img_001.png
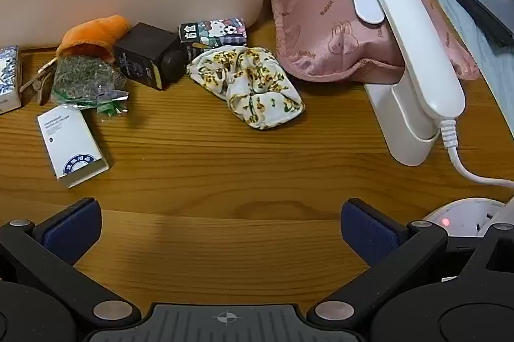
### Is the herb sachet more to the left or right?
left

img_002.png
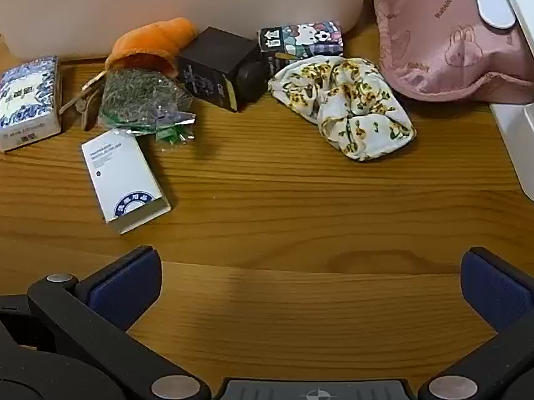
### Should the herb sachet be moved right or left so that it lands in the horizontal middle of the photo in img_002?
right

